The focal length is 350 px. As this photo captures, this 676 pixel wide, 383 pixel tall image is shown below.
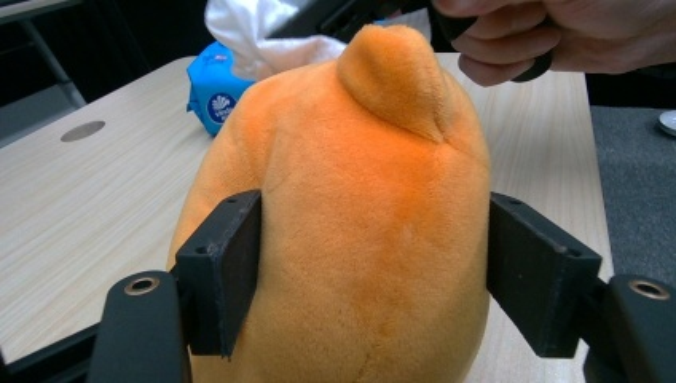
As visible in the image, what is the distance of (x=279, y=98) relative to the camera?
0.340 ft

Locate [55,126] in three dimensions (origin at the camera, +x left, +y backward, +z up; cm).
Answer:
(36.7, -44.5, 8.4)

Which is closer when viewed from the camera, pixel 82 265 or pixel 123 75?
pixel 82 265

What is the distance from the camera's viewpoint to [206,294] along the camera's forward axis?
0.064 metres

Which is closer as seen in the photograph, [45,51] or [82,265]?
[82,265]

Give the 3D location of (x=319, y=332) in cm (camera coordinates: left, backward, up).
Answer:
(0.4, -7.6, -3.1)

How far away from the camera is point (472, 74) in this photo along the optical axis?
0.195m

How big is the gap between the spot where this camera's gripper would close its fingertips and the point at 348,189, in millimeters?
35

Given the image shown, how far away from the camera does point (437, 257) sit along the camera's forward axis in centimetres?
7.7

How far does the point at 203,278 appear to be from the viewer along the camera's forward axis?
6.3 centimetres

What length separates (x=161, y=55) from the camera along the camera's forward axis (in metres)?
1.411

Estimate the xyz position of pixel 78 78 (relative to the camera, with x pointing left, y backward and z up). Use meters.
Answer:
(1.288, -1.706, 0.561)

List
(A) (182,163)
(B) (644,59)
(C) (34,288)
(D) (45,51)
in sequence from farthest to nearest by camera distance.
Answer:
(D) (45,51)
(A) (182,163)
(C) (34,288)
(B) (644,59)

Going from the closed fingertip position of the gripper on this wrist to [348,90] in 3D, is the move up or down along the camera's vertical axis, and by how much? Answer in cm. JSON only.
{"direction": "up", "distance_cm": 3.3}

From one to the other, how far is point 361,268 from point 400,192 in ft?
0.063

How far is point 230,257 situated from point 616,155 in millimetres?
1457

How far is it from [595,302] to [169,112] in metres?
0.446

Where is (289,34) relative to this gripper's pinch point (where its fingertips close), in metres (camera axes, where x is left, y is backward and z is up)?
(0.029, -0.025, 0.071)

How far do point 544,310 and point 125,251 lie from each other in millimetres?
249

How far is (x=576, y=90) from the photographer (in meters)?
0.305

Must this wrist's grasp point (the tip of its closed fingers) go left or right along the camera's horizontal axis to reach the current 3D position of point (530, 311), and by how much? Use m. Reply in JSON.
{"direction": "right", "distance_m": 0.031}

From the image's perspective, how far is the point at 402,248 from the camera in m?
0.077

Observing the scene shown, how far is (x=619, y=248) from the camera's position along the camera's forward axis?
35.03 inches

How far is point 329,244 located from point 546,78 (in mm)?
343

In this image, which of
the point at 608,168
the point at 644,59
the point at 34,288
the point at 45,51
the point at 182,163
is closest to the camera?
the point at 644,59

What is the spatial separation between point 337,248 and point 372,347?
23 millimetres

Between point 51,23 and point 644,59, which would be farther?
point 51,23
